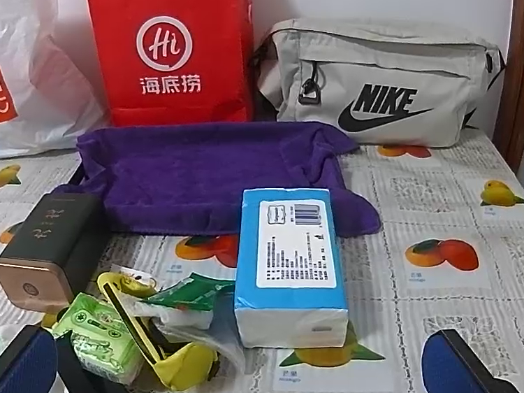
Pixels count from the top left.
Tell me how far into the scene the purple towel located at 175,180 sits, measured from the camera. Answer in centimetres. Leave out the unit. 57.0
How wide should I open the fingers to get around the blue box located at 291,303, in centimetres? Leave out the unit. 8.7
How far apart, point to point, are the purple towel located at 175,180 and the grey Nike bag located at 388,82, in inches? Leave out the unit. 13.1
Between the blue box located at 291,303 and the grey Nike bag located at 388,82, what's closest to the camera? blue box
